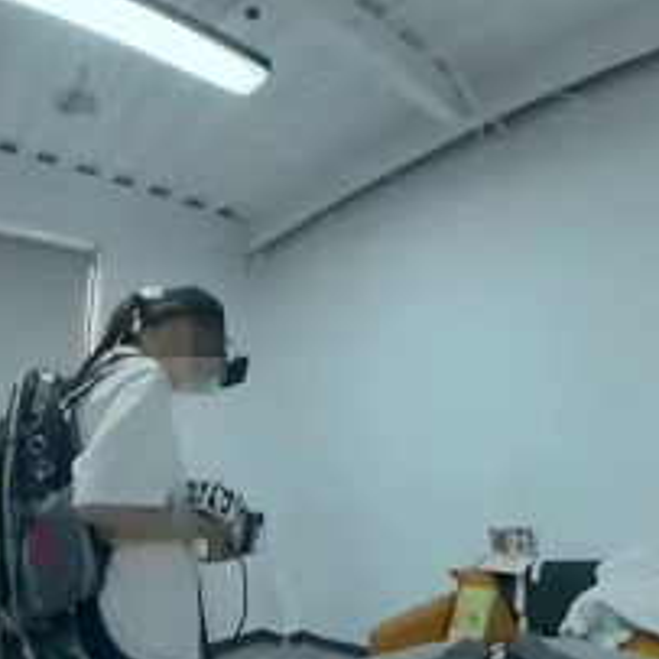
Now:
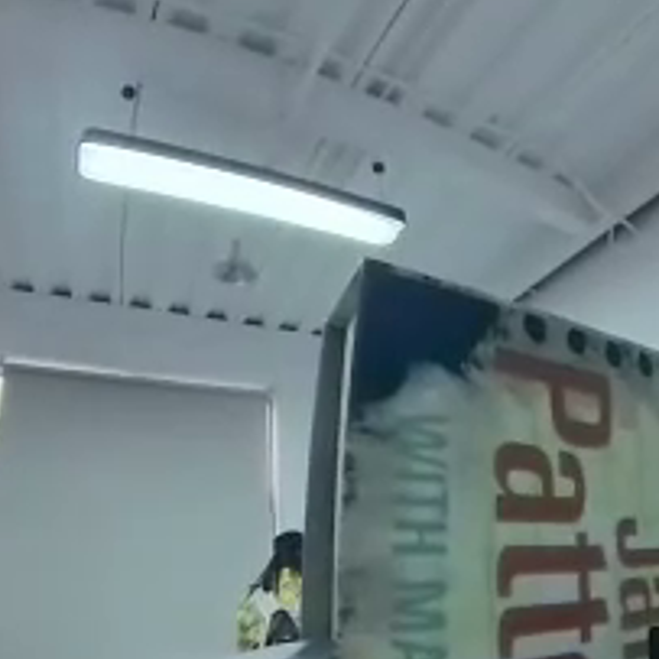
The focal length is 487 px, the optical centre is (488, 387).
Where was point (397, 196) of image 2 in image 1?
[267, 44]
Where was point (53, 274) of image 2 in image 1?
out of view
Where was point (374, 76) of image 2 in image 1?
out of view
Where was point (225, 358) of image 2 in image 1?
[51, 209]
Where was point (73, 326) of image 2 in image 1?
out of view
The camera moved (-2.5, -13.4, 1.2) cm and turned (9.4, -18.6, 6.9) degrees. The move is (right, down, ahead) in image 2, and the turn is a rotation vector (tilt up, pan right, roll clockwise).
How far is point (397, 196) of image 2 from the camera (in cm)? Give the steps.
Match in image 1: (267, 44)
Lens distortion: too large to triangulate
Estimated depth ≈ 210.7 cm
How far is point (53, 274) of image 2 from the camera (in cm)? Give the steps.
Match in image 1: out of view, so can't triangulate
Estimated depth ≈ 205.5 cm
